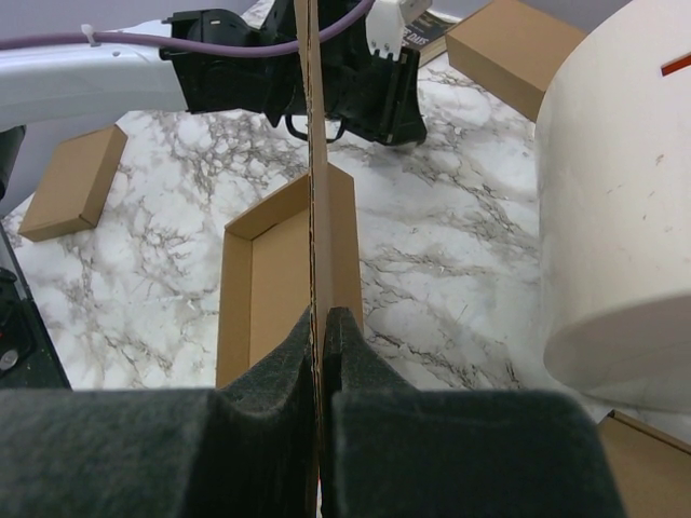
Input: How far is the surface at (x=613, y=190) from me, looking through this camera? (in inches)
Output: 7.6 in
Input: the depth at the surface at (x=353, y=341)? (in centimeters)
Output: 10.6 cm
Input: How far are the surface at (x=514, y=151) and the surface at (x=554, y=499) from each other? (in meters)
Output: 0.507 m
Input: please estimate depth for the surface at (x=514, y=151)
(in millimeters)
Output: 483 mm
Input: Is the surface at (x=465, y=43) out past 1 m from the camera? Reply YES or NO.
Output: NO
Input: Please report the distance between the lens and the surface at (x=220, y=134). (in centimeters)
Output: 67.9 cm
